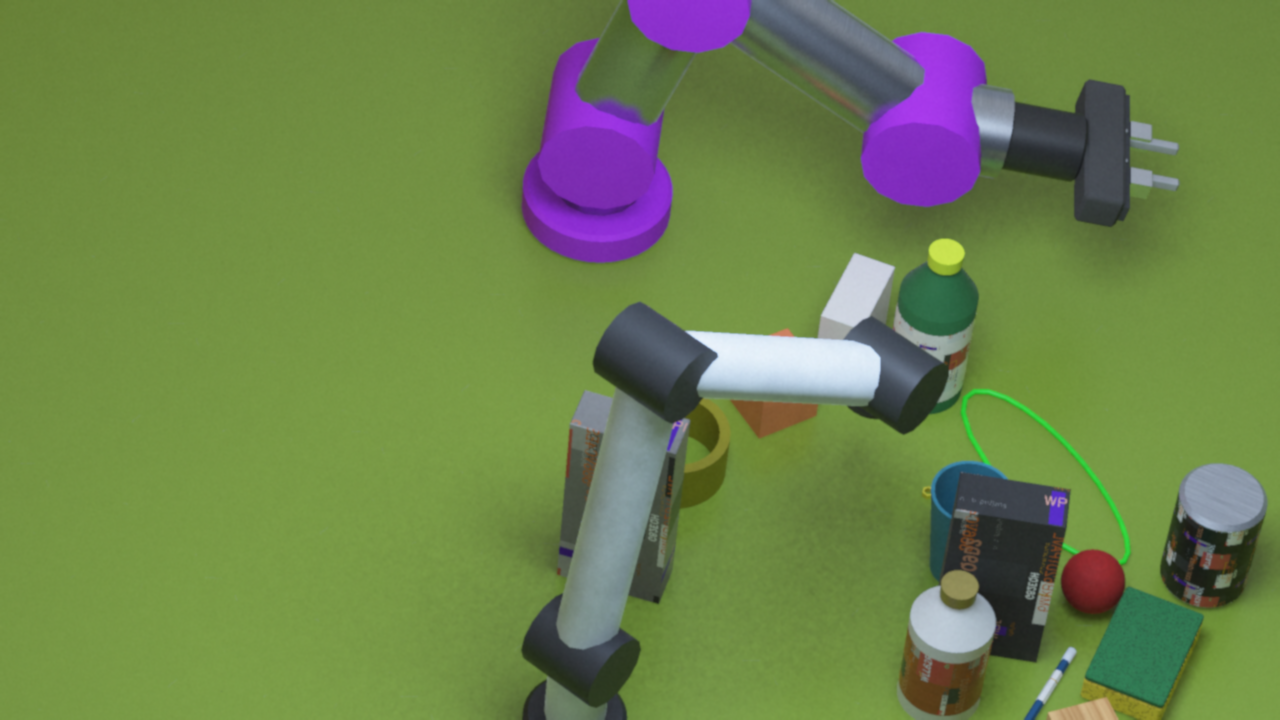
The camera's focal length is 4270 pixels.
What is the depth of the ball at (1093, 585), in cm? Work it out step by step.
Real size ≈ 5.3 cm
Opposite edges: (1093, 549), (1093, 613)
Apparent size = 613 - 549 = 64 px
Distance = focal length × real size / apparent size = 4270 × 5.3 / 64 = 353.6 cm
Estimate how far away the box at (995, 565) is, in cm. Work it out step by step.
Real size ≈ 9.2 cm
Opposite edges: (944, 555), (1055, 577)
Apparent size = √((1055 - 944)² + (577 - 555)²) = 113 px
Distance = focal length × real size / apparent size = 4270 × 9.2 / 113 = 347.6 cm
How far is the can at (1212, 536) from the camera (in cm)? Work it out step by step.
Real size ≈ 12.6 cm
Opposite edges: (1193, 605), (1232, 465)
Apparent size = √((1232 - 1193)² + (605 - 465)²) = 145 px
Distance = focal length × real size / apparent size = 4270 × 12.6 / 145 = 371.0 cm
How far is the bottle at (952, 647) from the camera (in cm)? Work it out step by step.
Real size ≈ 6.8 cm
Opposite edges: (906, 638), (988, 655)
Apparent size = √((988 - 906)² + (655 - 638)²) = 84 px
Distance = focal length × real size / apparent size = 4270 × 6.8 / 84 = 345.7 cm
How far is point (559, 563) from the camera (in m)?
3.568
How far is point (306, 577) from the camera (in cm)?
356.1
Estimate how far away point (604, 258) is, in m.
3.811
